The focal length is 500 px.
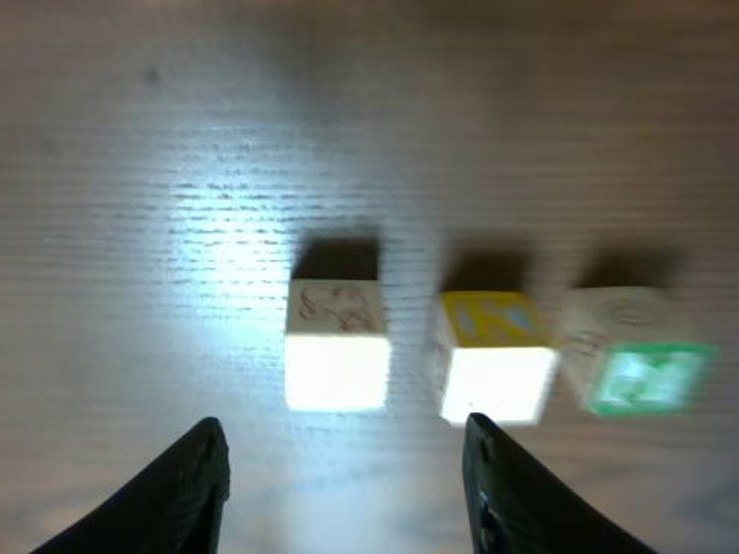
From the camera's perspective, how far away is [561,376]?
19.4 centimetres

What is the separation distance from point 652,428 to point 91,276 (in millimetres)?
224

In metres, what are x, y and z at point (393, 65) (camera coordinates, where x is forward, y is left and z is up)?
(0.130, -0.006, 0.055)

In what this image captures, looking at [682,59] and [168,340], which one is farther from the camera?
[168,340]

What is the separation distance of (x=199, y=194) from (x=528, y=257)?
105 mm

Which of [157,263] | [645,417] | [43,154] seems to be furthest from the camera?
[645,417]

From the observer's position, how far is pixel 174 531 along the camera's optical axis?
0.218ft

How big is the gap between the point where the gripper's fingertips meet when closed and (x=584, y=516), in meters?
0.047

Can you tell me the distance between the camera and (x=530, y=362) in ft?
0.491

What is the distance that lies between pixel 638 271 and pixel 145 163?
159 millimetres

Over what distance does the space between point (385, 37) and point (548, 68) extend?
0.044 meters

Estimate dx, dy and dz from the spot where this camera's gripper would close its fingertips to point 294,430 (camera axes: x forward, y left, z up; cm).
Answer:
(10.4, 2.3, -2.7)

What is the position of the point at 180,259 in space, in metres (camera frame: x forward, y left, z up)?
(0.154, 0.060, 0.006)

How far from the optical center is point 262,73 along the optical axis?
12.8 cm

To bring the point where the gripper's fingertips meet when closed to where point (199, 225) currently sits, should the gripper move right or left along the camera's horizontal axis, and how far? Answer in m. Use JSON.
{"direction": "left", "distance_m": 0.045}

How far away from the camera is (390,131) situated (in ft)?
0.456

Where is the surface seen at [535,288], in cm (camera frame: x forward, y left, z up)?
(17.2, -5.5, -0.4)

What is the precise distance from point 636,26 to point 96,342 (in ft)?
0.619

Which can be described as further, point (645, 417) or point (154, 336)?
point (645, 417)

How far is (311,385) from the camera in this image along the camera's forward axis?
0.479 feet

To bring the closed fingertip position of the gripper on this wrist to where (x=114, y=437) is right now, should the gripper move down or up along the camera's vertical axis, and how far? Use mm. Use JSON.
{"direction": "down", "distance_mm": 30}

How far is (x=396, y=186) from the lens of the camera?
0.148 metres

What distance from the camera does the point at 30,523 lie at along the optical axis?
0.218 m

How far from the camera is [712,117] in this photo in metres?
0.146

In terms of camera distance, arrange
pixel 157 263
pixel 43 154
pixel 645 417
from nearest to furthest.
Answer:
pixel 43 154 → pixel 157 263 → pixel 645 417

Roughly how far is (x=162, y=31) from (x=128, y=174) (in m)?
0.041
